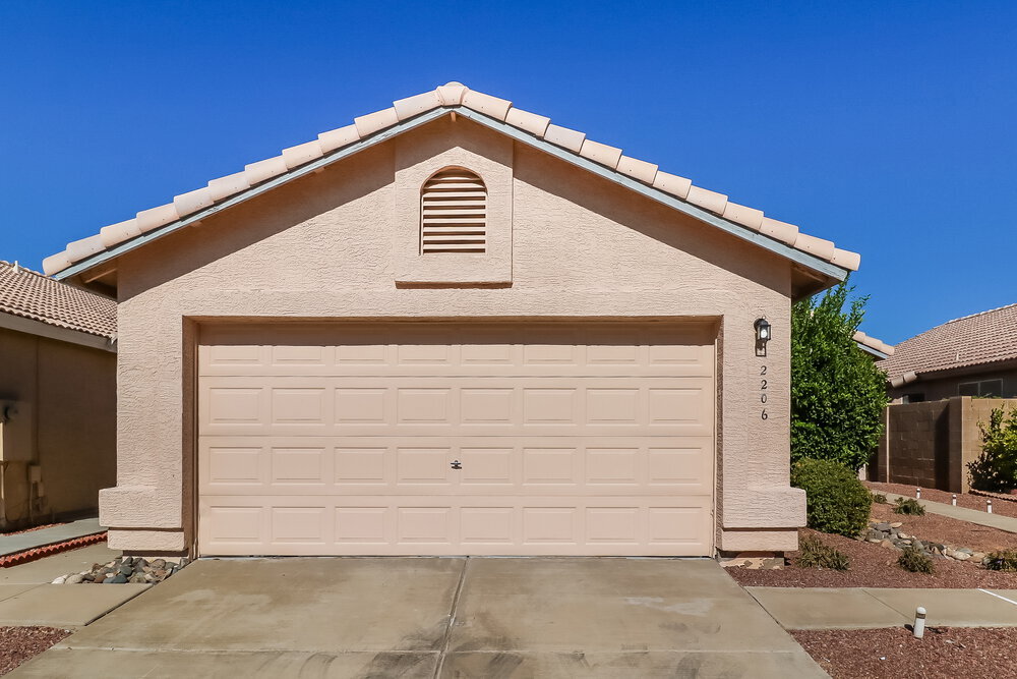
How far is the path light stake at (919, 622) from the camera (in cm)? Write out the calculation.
Edges: (921, 606), (917, 638)
True size: about 24.5 cm
Size in pixels = sqrt((921 - 917)^2 + (638 - 606)^2) = 32 px
Focal length: about 610 px
Depth = focal length * true size / size in pixels = 610 * 24.5 / 32 = 467.0 cm
